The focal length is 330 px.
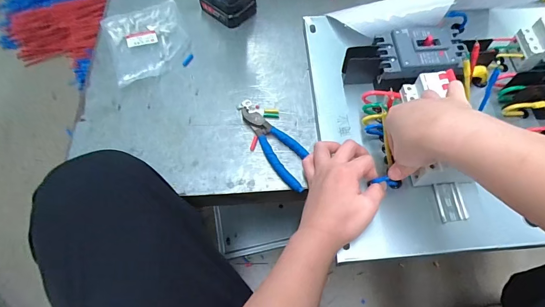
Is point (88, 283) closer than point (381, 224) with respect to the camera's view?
Yes

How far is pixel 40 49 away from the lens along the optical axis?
1.196 meters

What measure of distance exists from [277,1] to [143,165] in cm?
44.2

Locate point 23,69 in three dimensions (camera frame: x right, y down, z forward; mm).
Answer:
(-824, -279, 1157)

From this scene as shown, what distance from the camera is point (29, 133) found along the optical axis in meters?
1.045

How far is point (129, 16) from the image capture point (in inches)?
25.38

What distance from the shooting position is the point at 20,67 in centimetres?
116.7

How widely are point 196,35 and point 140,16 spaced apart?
0.117 meters

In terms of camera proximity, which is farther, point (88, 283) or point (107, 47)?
point (107, 47)

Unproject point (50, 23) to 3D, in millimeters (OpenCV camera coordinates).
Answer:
(-789, -462, 1240)

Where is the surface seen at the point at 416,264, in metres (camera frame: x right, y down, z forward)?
(0.367, 0.283, 0.818)

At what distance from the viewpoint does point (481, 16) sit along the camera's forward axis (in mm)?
600

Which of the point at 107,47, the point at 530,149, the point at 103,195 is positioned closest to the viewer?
the point at 530,149

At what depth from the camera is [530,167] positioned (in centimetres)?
22.4

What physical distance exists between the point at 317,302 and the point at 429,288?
0.620 metres

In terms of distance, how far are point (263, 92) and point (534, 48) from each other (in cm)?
43.1

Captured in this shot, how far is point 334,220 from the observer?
0.377m

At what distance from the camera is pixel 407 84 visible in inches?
18.81

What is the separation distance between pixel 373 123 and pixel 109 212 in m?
0.349

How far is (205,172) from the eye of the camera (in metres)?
0.485

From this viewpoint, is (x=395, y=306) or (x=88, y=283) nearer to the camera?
(x=88, y=283)

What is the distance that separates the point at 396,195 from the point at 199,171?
28.3 cm

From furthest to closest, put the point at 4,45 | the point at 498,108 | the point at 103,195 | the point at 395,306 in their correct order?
the point at 4,45 → the point at 395,306 → the point at 498,108 → the point at 103,195
